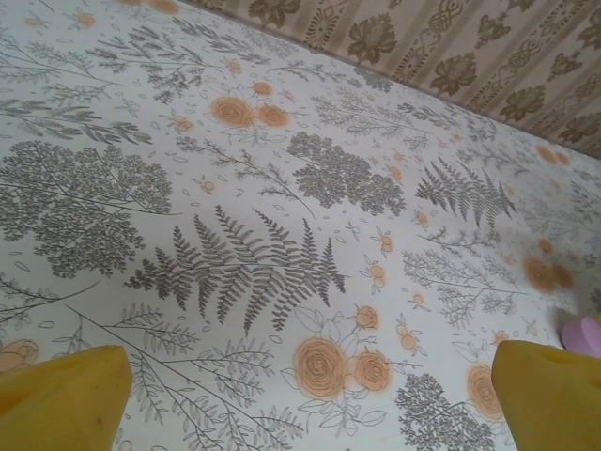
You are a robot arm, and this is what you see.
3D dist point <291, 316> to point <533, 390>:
0.192 m.
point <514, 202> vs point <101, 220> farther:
Point <514, 202>.
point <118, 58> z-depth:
0.326 m.
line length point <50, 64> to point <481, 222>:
0.439 m.
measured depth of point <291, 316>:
0.261 m.
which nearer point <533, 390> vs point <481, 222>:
Point <533, 390>.
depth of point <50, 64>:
0.294 m.
